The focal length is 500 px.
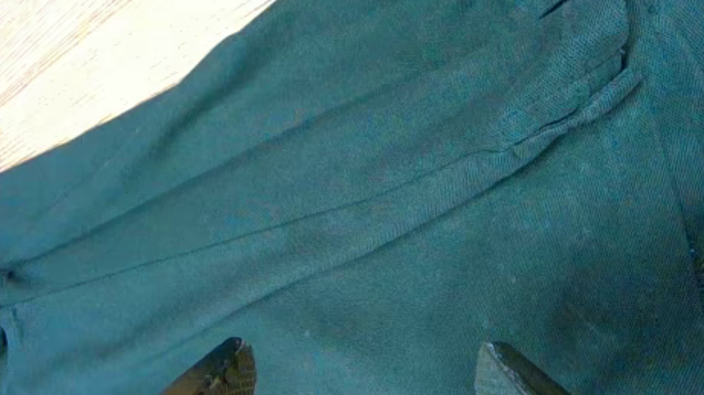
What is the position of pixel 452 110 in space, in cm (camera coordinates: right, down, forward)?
(4.2, -3.7, 20.6)

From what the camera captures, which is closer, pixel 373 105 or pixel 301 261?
pixel 373 105

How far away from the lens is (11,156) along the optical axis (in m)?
0.379

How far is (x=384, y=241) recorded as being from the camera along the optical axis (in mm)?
225

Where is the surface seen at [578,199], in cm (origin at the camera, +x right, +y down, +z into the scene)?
(8.7, 0.1, 18.9)

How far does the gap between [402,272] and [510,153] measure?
0.073m

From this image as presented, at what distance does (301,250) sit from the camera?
0.245m

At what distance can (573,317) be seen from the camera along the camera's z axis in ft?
0.627

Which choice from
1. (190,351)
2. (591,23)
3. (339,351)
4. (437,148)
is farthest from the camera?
(190,351)

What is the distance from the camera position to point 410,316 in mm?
225

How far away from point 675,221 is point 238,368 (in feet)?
0.525

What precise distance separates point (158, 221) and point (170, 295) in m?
0.043

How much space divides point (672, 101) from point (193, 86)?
0.216 m

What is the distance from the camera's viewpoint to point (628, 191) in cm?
18.0

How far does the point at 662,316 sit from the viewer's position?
0.577 feet

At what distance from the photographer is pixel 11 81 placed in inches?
14.64

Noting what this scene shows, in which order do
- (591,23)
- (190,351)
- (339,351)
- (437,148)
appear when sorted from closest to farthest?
(591,23), (437,148), (339,351), (190,351)

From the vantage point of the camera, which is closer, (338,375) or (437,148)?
(437,148)

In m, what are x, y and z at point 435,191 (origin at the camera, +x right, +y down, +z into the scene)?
(0.036, -0.003, 0.212)

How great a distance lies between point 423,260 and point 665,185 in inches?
3.88

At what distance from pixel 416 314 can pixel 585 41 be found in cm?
13.2

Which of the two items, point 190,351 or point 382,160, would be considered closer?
point 382,160

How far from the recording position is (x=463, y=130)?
8.00 inches
